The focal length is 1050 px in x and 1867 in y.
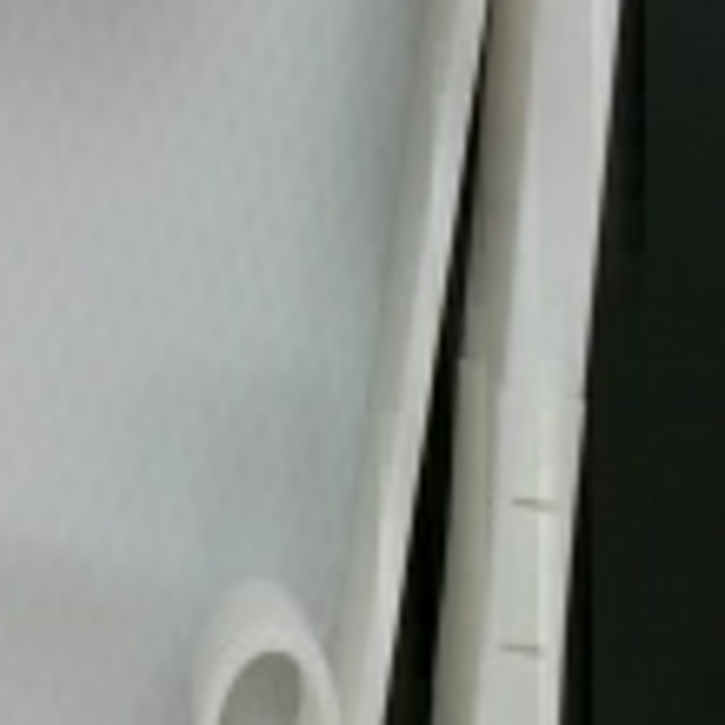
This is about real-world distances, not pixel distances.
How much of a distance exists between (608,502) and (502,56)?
0.261 ft

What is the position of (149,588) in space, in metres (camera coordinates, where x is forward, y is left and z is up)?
(0.256, 0.052, -0.031)

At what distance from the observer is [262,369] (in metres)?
0.260

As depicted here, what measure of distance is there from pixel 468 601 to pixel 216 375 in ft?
0.229

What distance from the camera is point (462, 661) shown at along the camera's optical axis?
10.27 inches

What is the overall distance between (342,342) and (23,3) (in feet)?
0.289

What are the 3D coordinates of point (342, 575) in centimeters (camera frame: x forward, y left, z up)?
(26.5, 0.5, -3.0)

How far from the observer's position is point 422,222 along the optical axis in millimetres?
252

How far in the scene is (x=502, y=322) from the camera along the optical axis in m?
0.250

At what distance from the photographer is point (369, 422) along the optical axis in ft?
0.857

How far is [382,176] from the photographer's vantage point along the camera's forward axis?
0.265 meters

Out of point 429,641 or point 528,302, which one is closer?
point 528,302

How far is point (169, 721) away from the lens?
10.19 inches

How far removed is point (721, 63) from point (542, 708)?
11.2cm

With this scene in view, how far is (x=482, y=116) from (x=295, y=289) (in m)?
0.052

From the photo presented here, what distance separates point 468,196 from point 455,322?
0.018 m

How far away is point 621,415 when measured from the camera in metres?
0.287

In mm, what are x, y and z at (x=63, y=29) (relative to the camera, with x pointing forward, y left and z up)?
(243, 69, 43)

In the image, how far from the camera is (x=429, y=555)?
0.899ft
